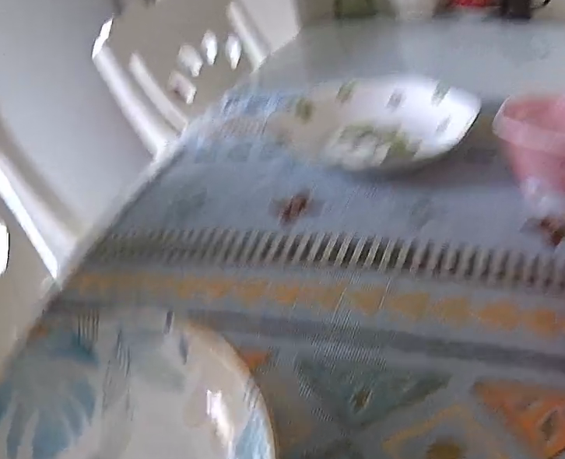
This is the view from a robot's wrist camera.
Operator: Compare the spot at (204, 204) with the spot at (264, 78): which one is closer to the camera?
[a] the spot at (264, 78)
[b] the spot at (204, 204)
Robot: [b] the spot at (204, 204)
Operator: So how far is the spot at (354, 341) from the spot at (300, 189)?
[a] 8 centimetres
[b] 12 centimetres
[c] 18 centimetres
[d] 28 centimetres
Robot: [c] 18 centimetres
Operator: Between the spot at (264, 78) and the spot at (183, 50), what's the distance?
[a] 24 centimetres
[b] 14 centimetres
Robot: [b] 14 centimetres
Operator: Please tell me the depth of the spot at (85, 115) as seen from the camera.
[a] 114 centimetres
[b] 75 centimetres
Robot: [a] 114 centimetres
Operator: Report the point-to-point distance between the spot at (204, 204) and the spot at (85, 115).
[a] 88 centimetres
[b] 123 centimetres
[c] 45 centimetres
[d] 63 centimetres
Robot: [a] 88 centimetres
Operator: Work out how far the spot at (183, 50) is from the camera's viewpoint.
[a] 72 centimetres
[b] 254 centimetres
[c] 135 centimetres
Robot: [a] 72 centimetres
Operator: Compute the depth of the spot at (518, 256) in camera coordinates.
[a] 29 centimetres
[b] 20 centimetres
[c] 42 centimetres
[d] 61 centimetres
Robot: [a] 29 centimetres
